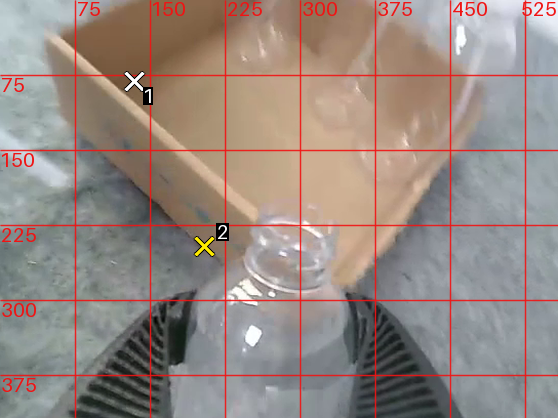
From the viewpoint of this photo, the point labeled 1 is 26.3 centimeters away.
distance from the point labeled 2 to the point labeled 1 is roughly 10.8 centimeters
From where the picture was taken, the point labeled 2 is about 22.3 centimeters away.
